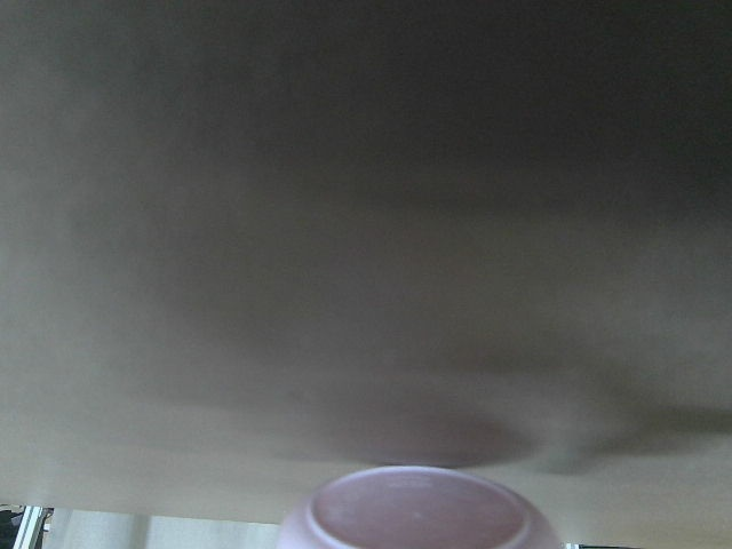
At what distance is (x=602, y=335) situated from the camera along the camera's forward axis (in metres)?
0.07

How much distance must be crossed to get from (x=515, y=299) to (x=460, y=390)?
1.43 inches

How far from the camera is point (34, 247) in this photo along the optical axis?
65 mm

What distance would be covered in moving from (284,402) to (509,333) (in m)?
0.05

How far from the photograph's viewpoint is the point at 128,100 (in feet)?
0.14

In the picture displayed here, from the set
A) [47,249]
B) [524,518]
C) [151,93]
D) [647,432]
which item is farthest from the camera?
[647,432]

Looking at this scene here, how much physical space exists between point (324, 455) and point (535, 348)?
3.72 inches

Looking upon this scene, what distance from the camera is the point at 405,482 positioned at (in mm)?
99

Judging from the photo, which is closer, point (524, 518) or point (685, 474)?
point (524, 518)

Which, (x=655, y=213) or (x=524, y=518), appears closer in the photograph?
(x=655, y=213)

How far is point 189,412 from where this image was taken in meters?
0.12

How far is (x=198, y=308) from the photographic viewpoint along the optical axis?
0.246 feet

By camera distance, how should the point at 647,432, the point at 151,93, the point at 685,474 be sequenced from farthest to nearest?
1. the point at 685,474
2. the point at 647,432
3. the point at 151,93

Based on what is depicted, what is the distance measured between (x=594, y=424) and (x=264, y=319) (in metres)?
0.07

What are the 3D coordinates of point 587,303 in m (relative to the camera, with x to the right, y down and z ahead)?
(0.027, 0.003, 0.066)

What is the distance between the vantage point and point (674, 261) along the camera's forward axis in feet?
0.19

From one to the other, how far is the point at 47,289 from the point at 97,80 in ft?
0.14

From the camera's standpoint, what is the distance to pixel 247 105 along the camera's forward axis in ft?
0.14

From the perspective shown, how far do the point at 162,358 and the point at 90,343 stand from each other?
0.46 inches

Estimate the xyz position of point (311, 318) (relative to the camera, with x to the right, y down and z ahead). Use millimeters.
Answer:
(-8, 6, 75)

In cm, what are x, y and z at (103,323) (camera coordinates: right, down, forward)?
(-4.0, 0.7, 8.1)

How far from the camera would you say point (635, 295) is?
6.4 centimetres

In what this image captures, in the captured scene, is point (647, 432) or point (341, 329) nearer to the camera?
point (341, 329)
